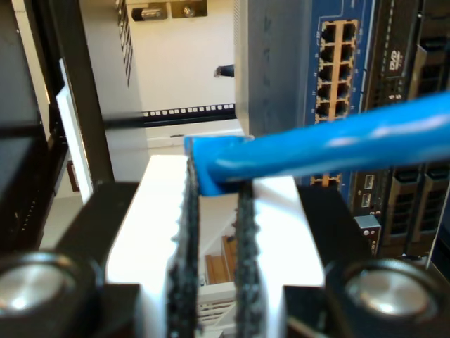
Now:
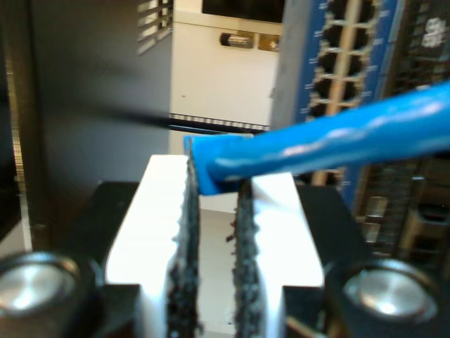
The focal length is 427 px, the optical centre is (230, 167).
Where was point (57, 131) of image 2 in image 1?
hidden
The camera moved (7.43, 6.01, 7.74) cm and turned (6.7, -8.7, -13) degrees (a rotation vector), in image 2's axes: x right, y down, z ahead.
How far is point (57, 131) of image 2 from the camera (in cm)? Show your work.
Match in image 1: hidden, so can't triangulate
Estimated depth ≈ 30.0 cm
